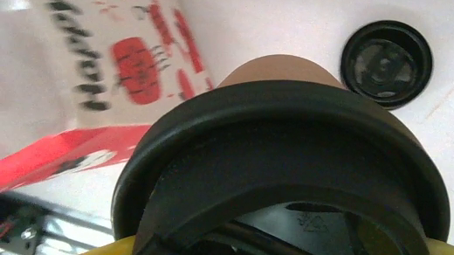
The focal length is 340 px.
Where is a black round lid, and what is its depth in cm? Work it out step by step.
Pixel: (387, 58)
Endpoints: (348, 41), (427, 82)
Size in the image = sqrt((427 - 348)^2 + (82 - 41)^2) = 89 px
Real size: about 8.9 cm
Distance from the camera = focal length * real size / size in the image = 340 * 8.9 / 89 = 34.0 cm
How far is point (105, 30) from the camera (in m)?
0.20
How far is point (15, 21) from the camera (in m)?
0.16
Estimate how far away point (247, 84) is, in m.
0.07
